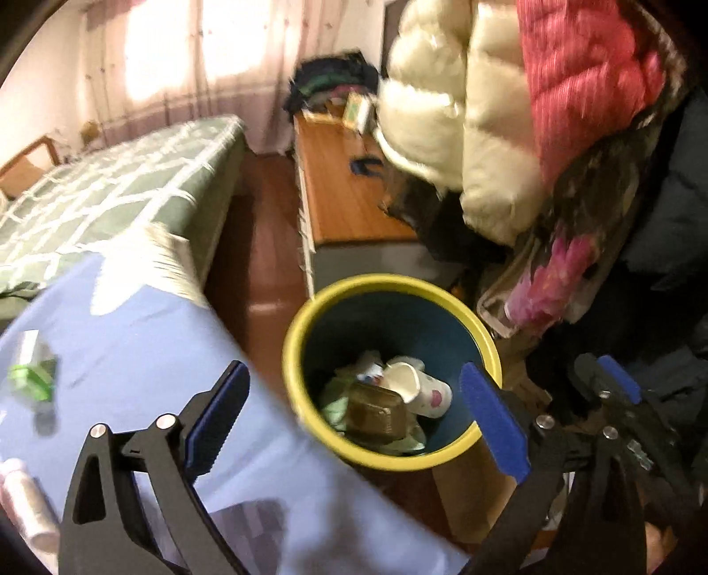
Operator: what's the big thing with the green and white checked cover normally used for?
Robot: sleeping on
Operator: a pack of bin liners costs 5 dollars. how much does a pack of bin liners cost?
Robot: a pack of bin liners costs 5 dollars.
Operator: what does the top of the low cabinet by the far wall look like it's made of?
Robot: it looks like it's made of wood.
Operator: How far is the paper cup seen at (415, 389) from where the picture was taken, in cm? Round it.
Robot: 29cm
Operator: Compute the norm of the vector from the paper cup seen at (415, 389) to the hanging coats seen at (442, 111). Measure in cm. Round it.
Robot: 32cm
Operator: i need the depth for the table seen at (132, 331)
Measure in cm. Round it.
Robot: 19cm
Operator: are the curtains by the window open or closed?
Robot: closed
